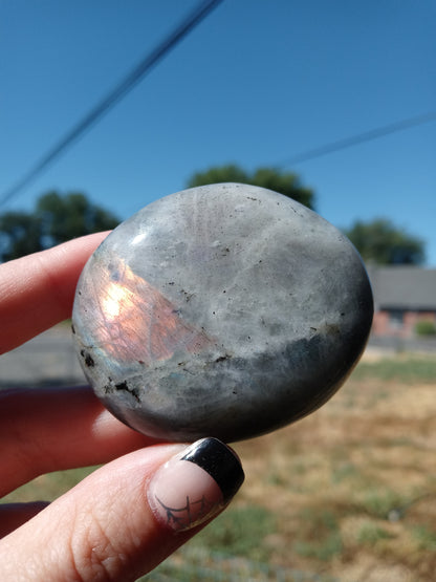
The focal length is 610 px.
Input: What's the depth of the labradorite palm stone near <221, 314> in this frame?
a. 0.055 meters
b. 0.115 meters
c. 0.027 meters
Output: b. 0.115 meters
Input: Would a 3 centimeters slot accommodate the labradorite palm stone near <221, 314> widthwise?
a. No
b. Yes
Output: a. No
